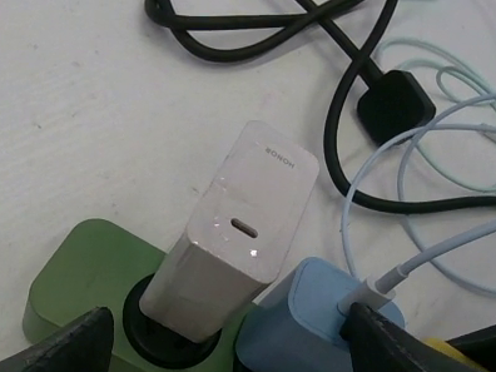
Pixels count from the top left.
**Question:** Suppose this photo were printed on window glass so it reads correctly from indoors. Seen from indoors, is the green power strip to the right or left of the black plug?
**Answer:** left

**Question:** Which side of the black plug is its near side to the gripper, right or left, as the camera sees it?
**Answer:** left

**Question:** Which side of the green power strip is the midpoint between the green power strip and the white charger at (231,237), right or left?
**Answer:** right

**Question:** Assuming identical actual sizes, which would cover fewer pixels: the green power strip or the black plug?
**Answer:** the black plug

